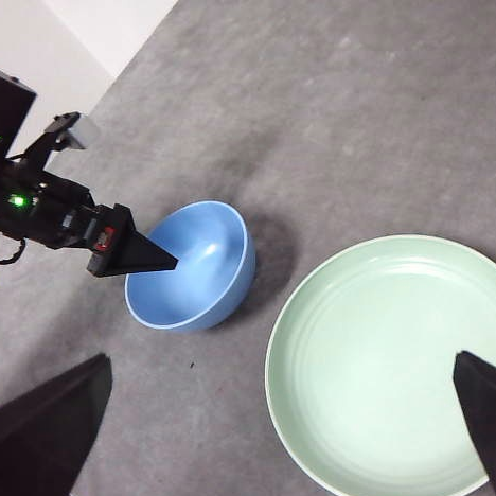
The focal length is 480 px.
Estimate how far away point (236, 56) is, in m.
0.69
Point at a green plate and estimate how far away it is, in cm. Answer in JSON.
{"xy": [367, 338], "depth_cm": 37.8}
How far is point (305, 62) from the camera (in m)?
0.61
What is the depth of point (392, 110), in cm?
49.9
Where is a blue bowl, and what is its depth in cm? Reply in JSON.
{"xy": [191, 297], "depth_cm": 48.4}
